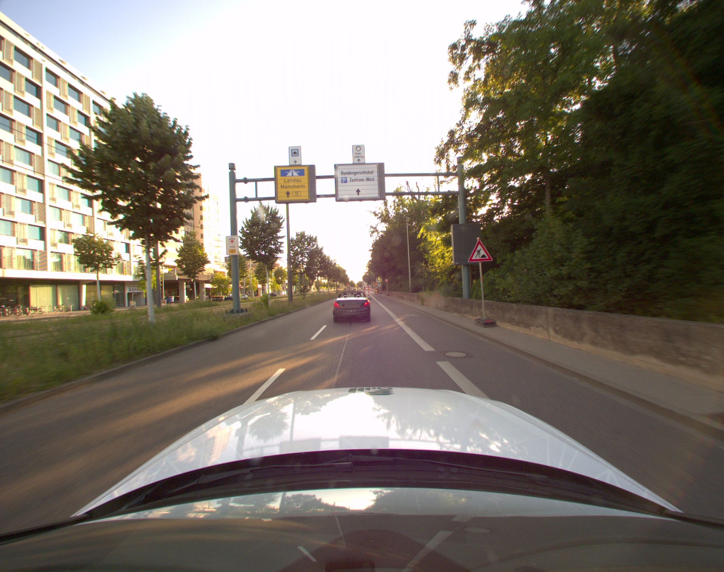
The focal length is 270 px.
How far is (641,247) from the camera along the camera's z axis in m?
6.13

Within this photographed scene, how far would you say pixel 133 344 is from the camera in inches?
239

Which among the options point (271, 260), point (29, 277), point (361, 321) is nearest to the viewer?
point (361, 321)

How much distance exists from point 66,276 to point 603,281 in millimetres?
52250

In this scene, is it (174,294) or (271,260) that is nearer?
(271,260)

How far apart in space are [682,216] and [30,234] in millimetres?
51842

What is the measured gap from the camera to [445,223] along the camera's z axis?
16.1 m

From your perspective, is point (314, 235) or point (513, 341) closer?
point (513, 341)

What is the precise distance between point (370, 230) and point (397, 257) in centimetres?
530

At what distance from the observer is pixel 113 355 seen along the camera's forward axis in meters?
5.34

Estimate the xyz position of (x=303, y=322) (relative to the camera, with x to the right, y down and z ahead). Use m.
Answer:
(-2.90, 1.71, 12.32)

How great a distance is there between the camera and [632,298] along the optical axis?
21.5 ft

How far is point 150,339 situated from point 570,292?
10593 mm

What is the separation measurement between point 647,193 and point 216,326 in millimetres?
11987

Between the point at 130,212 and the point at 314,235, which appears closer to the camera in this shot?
the point at 130,212

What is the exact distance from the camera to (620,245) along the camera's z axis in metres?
7.13

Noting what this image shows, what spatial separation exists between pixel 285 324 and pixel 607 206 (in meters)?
11.3

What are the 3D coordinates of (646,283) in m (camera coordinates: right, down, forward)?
(5.93, -0.01, 5.75)

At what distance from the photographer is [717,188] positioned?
4.73m

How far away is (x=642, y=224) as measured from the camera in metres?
6.72

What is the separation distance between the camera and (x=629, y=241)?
22.4 ft

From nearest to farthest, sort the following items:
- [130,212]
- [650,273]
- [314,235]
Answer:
[650,273]
[130,212]
[314,235]

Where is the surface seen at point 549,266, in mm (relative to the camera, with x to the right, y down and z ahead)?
(5166, -506, 7653)
